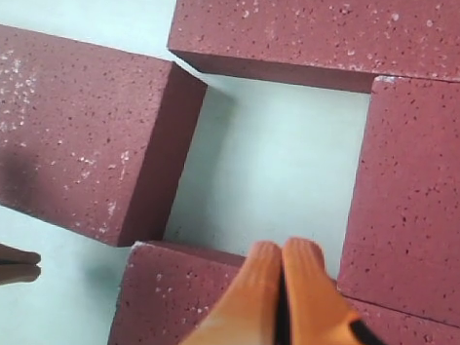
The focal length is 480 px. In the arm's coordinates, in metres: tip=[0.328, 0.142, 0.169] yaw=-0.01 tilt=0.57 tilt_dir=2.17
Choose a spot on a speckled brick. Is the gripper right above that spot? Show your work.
Speckled brick: pixel (85, 125)
Going straight down, the gripper lands at: (370, 235)
Offset right in the image: about -0.184 m
Offset up in the image: about 0.063 m
Image right, in the arm's axes = (cos(yaw), sin(yaw)) = (cos(-0.01), sin(-0.01)) = (1.000, -0.010)
Image up, in the arm's axes = (-sin(yaw), cos(yaw)) = (0.010, 1.000)
Move = offset right * image right + offset up * image up = -0.184 * (1.000, -0.010) + 0.063 * (0.010, 1.000) = (-0.183, 0.065) m
Goal = tip + move = (0.328, 0.142) + (-0.183, 0.065) = (0.145, 0.207) m
Length of the move = sqrt((-0.183)^2 + 0.065^2) = 0.194 m
Lined up (within 0.02 m)? 0.194 >= 0.02, so no
